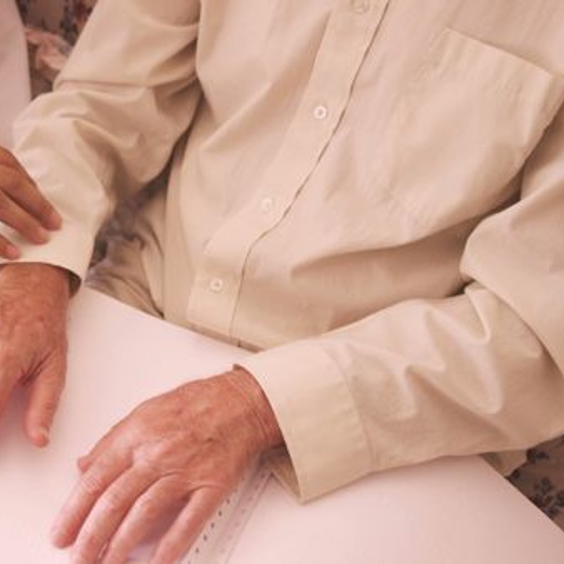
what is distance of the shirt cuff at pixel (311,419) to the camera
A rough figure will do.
31 in

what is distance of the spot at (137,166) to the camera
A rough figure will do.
40 in

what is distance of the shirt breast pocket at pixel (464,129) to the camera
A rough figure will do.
32 in

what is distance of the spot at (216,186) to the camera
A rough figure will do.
37 in

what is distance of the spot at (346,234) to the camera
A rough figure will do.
34 in

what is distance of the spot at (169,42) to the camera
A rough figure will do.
38 in

